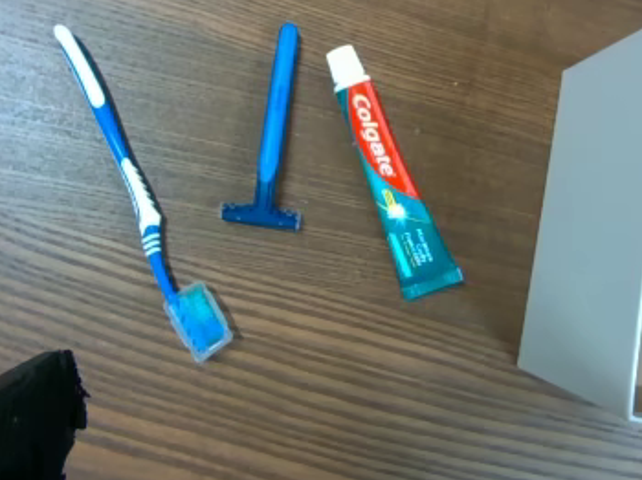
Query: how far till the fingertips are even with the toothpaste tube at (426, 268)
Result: Approx. 0.201 m
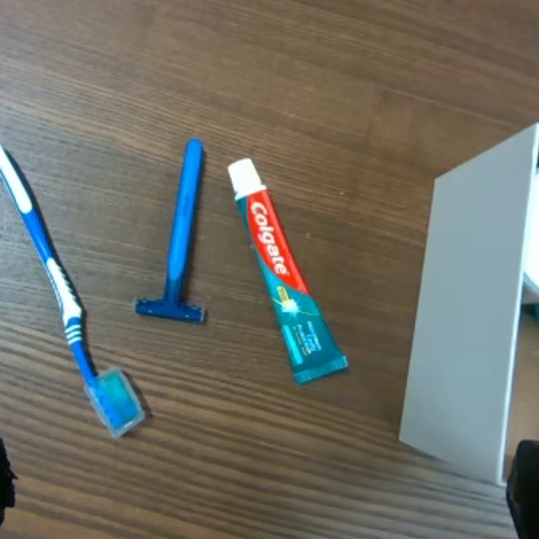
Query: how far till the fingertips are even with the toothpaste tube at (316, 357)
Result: Approx. 0.202 m
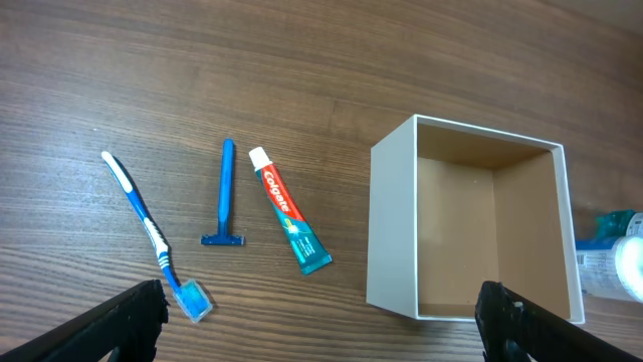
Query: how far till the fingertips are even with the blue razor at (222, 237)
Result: Approx. 0.200 m
